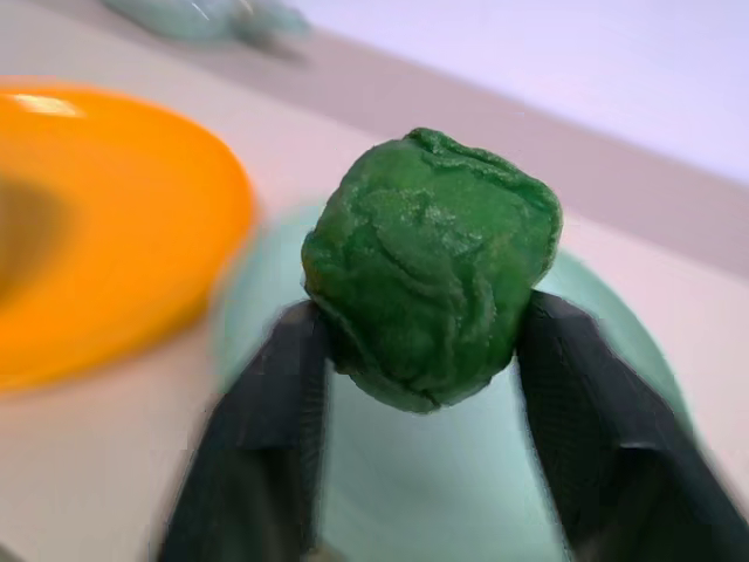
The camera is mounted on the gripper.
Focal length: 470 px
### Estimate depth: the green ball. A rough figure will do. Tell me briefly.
3 inches from the camera.

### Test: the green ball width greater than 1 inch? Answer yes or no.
yes

